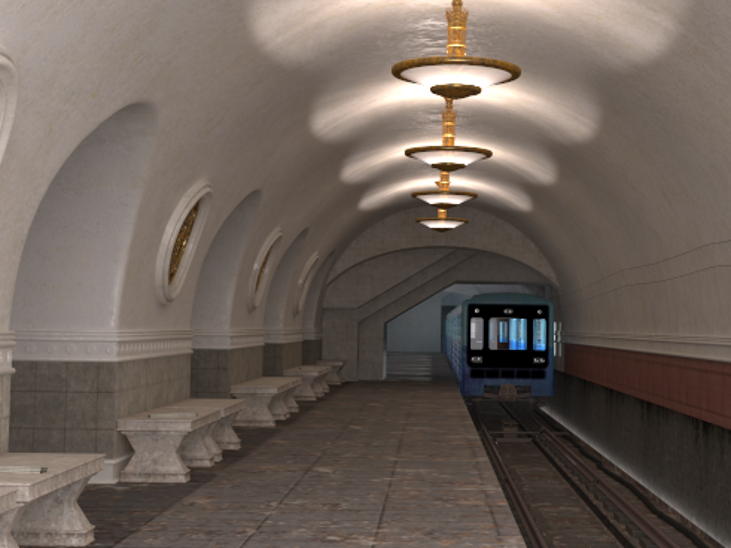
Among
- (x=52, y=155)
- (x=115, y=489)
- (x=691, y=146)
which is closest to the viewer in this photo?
(x=52, y=155)

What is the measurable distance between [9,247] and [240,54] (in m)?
3.05

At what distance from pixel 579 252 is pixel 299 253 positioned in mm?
5014

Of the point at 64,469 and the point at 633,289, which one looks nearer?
the point at 64,469

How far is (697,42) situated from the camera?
31.6 feet

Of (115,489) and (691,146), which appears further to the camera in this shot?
(691,146)

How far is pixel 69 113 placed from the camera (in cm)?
810

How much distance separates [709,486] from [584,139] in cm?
426

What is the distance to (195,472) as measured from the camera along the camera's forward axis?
1164 cm

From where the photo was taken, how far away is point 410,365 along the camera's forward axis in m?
43.9

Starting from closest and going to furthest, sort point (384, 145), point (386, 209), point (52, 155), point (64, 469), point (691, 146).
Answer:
point (64, 469) → point (52, 155) → point (691, 146) → point (384, 145) → point (386, 209)

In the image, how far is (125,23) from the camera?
7930mm

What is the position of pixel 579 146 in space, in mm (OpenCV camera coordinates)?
(2645, -1570, 16115)

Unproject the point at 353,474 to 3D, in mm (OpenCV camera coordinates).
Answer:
(-97, 1741, 11604)

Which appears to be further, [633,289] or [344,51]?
[633,289]

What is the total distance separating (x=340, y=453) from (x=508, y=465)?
31.8ft

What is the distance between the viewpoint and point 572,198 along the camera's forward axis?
65.6ft

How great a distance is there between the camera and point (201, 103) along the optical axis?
34.9ft

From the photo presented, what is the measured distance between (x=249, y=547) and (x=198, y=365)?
30.2 ft

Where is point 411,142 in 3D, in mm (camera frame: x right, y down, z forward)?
(671, -1910, 19065)

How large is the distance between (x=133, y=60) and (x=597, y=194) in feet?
34.5

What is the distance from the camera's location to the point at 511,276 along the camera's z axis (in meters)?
31.7

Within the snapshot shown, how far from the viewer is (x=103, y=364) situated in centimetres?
1088
